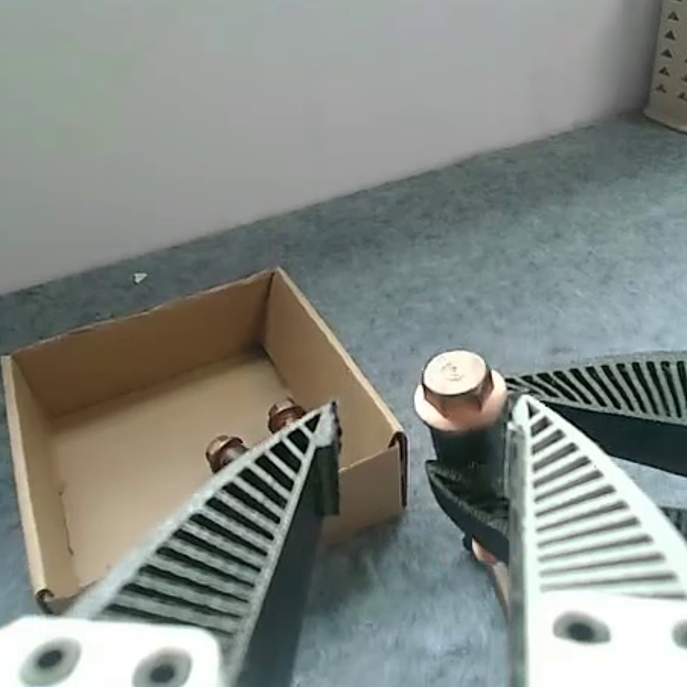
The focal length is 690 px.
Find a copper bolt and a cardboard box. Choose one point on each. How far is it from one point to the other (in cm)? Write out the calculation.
Copper bolt: at (285, 405), depth ≈ 35.7 cm
Cardboard box: at (116, 404), depth ≈ 38.8 cm
Offset across the image ≈ 9.9 cm
Depth offset = 38.8 - 35.7 = 3.1 cm
Distance = sqrt(offset across the image^2 + depth offset^2) = sqrt(9.9^2 + 3.1^2) = 10.4 cm
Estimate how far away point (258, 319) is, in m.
0.41
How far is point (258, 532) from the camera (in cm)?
9.9
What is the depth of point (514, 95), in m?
0.60
